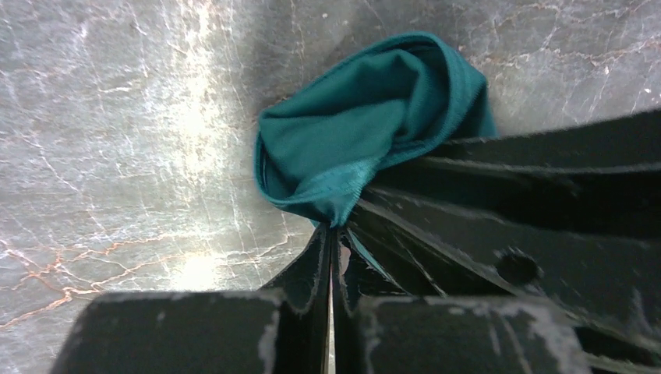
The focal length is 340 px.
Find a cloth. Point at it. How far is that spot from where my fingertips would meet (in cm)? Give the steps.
Where the fingertips would meet: at (331, 230), depth ≈ 14.9 cm
Cloth: at (397, 100), depth ≈ 12.3 cm
Forward = object depth - fingertip depth = 12.3 - 14.9 = -2.6 cm
Right of the fingertips ≈ 2.5 cm
Down from the fingertips ≈ -5.0 cm
Straight-line distance = √(forward² + right² + down²) = √((-2.6)² + 2.5² + (-5.0)²) = 6.2 cm
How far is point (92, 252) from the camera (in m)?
0.150
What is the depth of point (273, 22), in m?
0.116
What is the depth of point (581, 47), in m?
0.142
